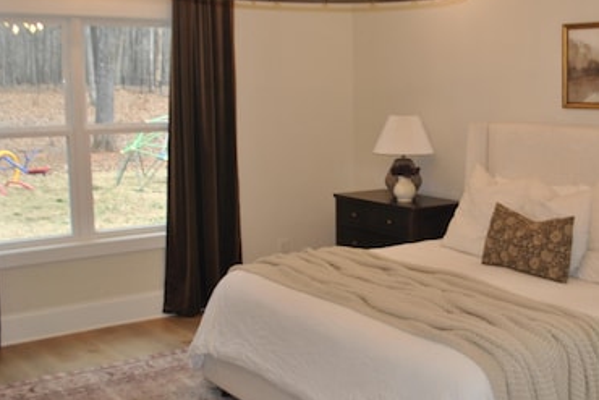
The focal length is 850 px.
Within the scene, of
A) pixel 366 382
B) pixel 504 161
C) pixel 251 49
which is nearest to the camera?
pixel 366 382

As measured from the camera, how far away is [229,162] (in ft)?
18.9

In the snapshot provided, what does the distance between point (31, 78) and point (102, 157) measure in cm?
66

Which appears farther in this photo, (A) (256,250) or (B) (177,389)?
(A) (256,250)

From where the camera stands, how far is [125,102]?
222 inches

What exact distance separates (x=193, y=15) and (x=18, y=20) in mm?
1035

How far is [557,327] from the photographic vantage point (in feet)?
10.0

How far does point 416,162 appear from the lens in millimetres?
5850

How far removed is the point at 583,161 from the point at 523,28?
974mm

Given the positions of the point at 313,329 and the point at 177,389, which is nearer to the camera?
the point at 313,329

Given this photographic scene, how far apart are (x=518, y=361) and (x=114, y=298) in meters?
3.42

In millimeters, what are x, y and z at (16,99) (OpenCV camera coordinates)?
(-1679, -603, 5279)

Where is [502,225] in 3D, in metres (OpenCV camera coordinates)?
(1.00, 0.13, 4.13)

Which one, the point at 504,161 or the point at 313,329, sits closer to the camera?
the point at 313,329

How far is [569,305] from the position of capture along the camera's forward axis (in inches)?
134

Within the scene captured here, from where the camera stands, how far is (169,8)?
555 centimetres

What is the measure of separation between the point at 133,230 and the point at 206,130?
2.70ft

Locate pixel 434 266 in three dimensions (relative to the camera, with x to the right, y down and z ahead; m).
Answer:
(0.67, 0.33, 4.18)

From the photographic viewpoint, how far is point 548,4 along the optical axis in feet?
15.7

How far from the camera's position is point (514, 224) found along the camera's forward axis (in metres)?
4.07

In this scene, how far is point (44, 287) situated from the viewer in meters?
5.43

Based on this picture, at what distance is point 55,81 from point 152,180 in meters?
0.89

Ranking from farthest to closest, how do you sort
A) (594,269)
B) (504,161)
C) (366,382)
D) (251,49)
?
(251,49), (504,161), (594,269), (366,382)
